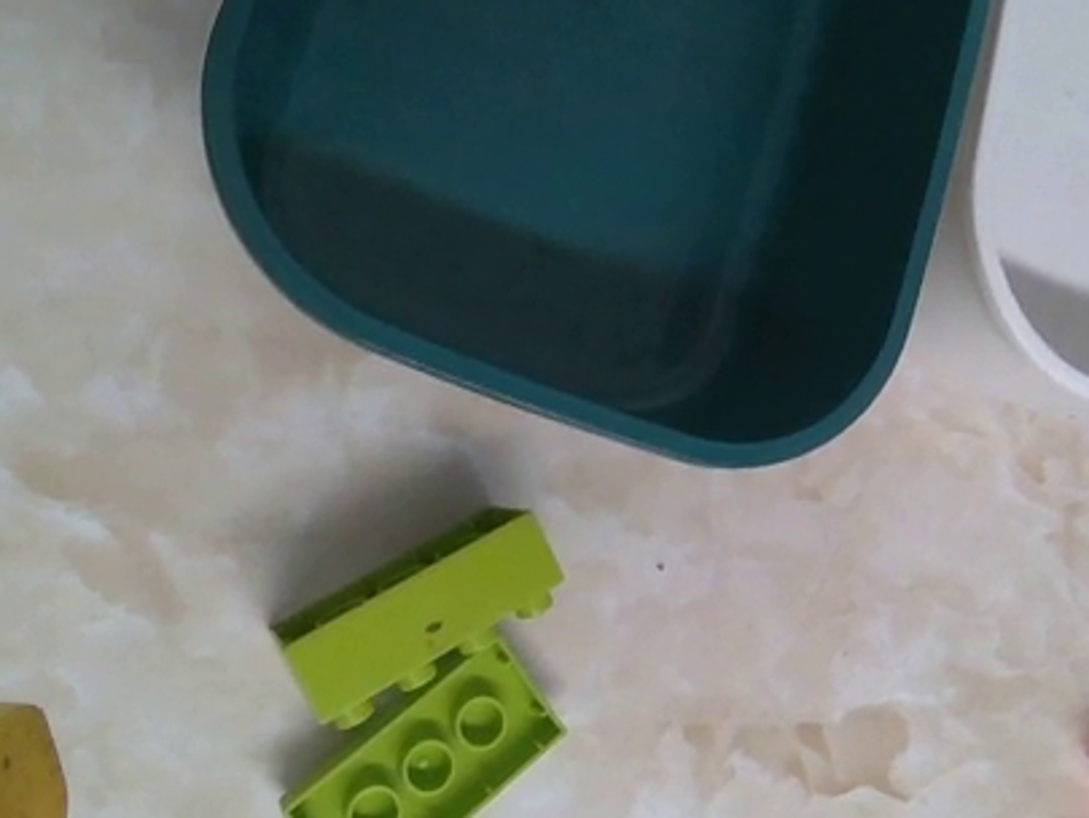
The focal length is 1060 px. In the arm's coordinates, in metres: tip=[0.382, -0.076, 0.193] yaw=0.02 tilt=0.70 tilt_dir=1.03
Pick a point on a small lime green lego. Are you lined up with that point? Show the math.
Small lime green lego: pixel (385, 628)
Where the gripper would land, going straight down: (296, 608)
Offset right in the picture ≈ 0.016 m
Offset up in the picture ≈ -0.003 m
Picture right, in the arm's axes = (cos(yaw), sin(yaw)) = (cos(0.02), sin(0.02)) = (1.000, 0.020)
Picture up, in the arm's axes = (-sin(yaw), cos(yaw)) = (-0.020, 1.000)
Move = offset right · picture right + offset up · picture up = 0.016 · (1.000, 0.020) + (-0.003) · (-0.020, 1.000) = (0.016, -0.003) m
New position = tip + move = (0.382, -0.076) + (0.016, -0.003) = (0.398, -0.079) m
Length of the move = √(0.016² + (-0.003)²) = 0.016 m
Lined up (within 0.02 m)? 0.016 < 0.02, so yes
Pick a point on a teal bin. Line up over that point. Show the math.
Teal bin: pixel (592, 49)
Where the gripper would land, going straight down: (296, 608)
Offset right in the picture ≈ 0.075 m
Offset up in the picture ≈ 0.151 m
Picture right, in the arm's axes = (cos(yaw), sin(yaw)) = (cos(0.02), sin(0.02)) = (1.000, 0.020)
Picture up, in the arm's axes = (-sin(yaw), cos(yaw)) = (-0.020, 1.000)
Move = offset right · picture right + offset up · picture up = 0.075 · (1.000, 0.020) + 0.151 · (-0.020, 1.000) = (0.072, 0.152) m
New position = tip + move = (0.382, -0.076) + (0.072, 0.152) = (0.454, 0.076) m
Length of the move = √(0.072² + 0.152²) = 0.168 m
Already lined up (within 0.02 m)? 0.168 ≥ 0.02, so no
